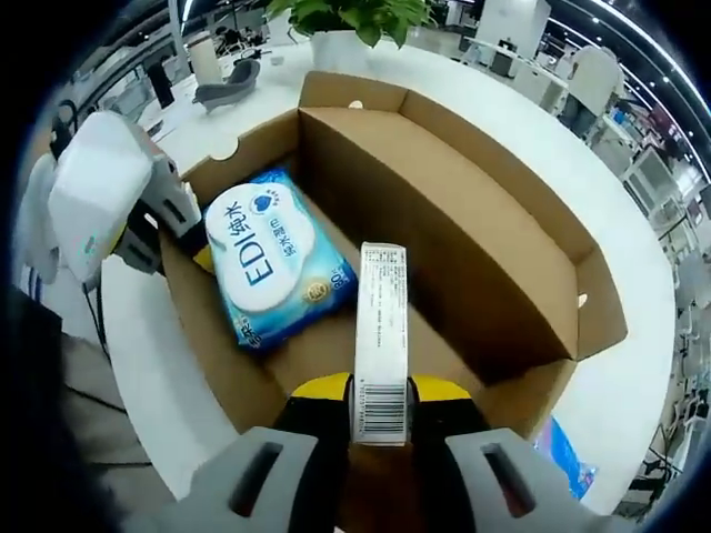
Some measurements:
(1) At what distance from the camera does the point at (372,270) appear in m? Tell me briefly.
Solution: It's 0.136 metres away.
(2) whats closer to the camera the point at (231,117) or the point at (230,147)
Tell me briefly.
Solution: the point at (230,147)
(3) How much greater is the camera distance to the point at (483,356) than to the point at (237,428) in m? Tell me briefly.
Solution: It's 0.085 metres farther away.
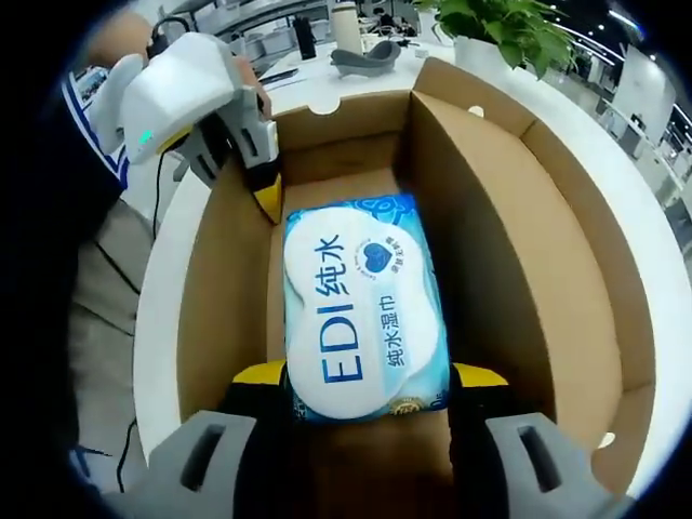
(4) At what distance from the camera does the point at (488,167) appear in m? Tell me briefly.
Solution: It's 0.108 metres away.
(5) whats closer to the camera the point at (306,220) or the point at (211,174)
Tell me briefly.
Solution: the point at (306,220)
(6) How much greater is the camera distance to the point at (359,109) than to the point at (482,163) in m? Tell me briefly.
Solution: It's 0.054 metres farther away.
